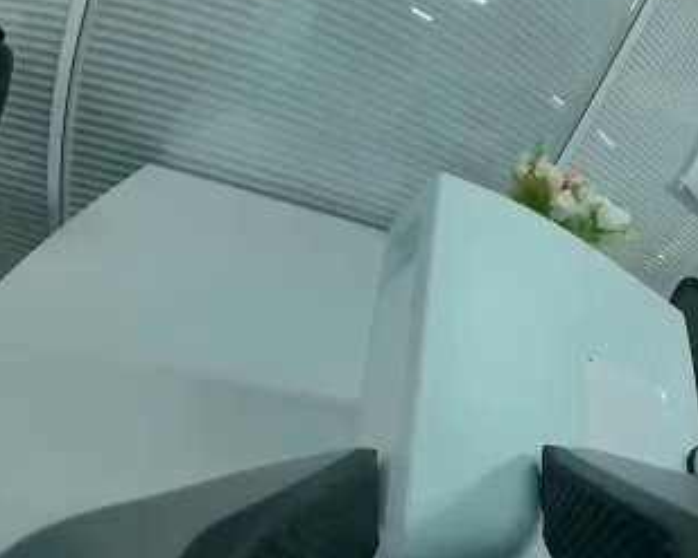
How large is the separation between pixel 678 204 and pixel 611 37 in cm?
73.4

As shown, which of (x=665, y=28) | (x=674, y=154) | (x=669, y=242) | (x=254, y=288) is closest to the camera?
(x=254, y=288)

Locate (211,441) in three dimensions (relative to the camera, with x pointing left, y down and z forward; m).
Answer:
(0.127, 0.139, 0.294)

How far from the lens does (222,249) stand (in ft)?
1.819

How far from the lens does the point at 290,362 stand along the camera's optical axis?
1.313 feet

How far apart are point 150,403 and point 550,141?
3.111 ft

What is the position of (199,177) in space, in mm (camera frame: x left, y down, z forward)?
(330, -216, 755)

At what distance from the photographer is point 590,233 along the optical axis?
1.636ft

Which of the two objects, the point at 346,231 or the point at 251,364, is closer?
the point at 251,364

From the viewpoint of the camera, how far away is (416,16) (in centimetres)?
60.2

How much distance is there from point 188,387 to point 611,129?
42.92 inches

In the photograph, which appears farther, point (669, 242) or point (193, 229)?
point (669, 242)

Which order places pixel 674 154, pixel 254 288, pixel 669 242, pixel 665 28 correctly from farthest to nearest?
pixel 669 242, pixel 674 154, pixel 665 28, pixel 254 288

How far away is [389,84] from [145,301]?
0.598m

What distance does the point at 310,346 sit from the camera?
1.420 ft

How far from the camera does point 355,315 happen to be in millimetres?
515

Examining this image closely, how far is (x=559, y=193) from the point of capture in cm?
52.4

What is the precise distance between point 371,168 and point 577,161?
0.573m

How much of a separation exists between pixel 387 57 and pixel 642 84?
729mm

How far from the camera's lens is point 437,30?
61.7 centimetres

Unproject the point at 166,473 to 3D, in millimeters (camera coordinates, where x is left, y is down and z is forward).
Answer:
(156, 151, 259)

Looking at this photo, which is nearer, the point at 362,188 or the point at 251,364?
the point at 251,364

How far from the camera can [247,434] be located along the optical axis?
0.309 metres
